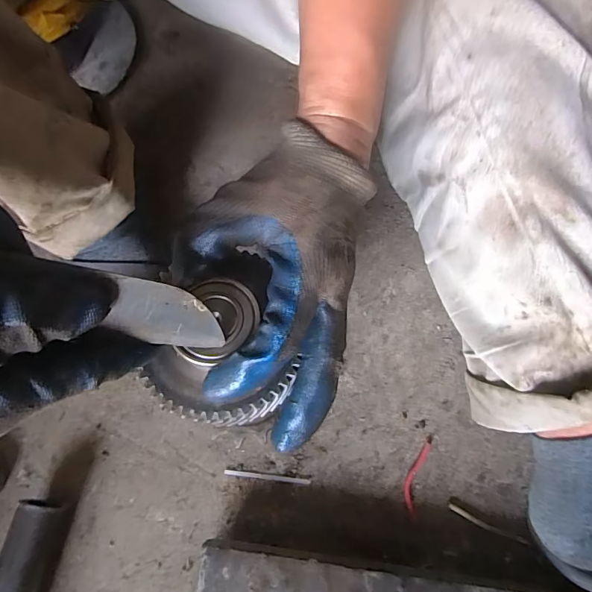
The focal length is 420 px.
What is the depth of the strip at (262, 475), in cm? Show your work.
Edges: (223, 472), (311, 482)
Real size ≈ 7.1 cm
Size in the image = √((311 - 223)² + (482 - 472)²) = 89 px
Distance = focal length × real size / size in the image = 420 × 7.1 / 89 = 33.5 cm
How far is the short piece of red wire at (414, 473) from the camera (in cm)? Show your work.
Edges: (430, 433), (409, 516)
Real size ≈ 6.9 cm
Size in the image = √((430 - 409)² + (516 - 433)²) = 86 px
Distance = focal length × real size / size in the image = 420 × 6.9 / 86 = 33.7 cm
